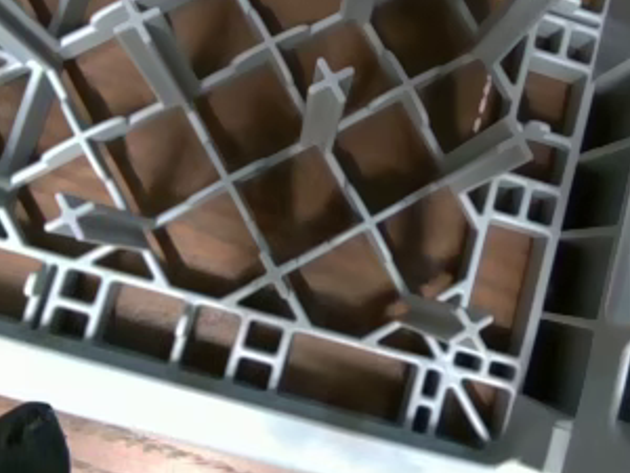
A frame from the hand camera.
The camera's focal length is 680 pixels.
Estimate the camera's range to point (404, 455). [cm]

23.8 centimetres.

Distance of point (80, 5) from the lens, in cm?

26.6 centimetres.

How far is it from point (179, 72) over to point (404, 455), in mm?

150 millimetres.

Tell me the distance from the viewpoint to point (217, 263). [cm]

26.8 centimetres.

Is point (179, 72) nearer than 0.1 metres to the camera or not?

No.

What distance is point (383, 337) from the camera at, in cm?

25.9 centimetres.

